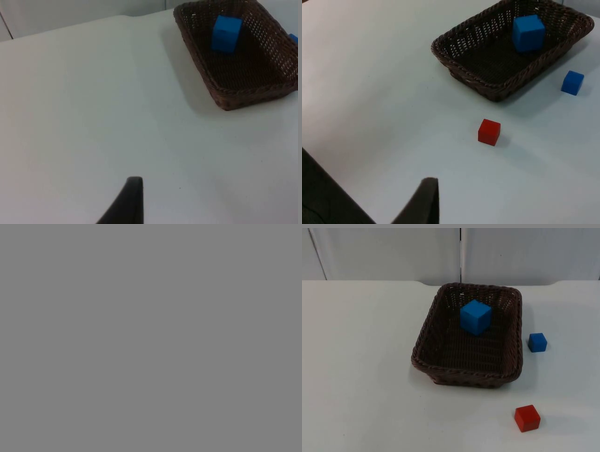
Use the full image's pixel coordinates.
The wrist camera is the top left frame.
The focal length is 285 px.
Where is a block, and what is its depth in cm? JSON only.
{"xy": [226, 34], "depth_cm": 56.4}
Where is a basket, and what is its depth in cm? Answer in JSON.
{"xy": [242, 95], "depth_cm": 45.6}
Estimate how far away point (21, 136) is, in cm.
49.9
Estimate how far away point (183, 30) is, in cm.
57.2
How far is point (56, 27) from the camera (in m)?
0.71
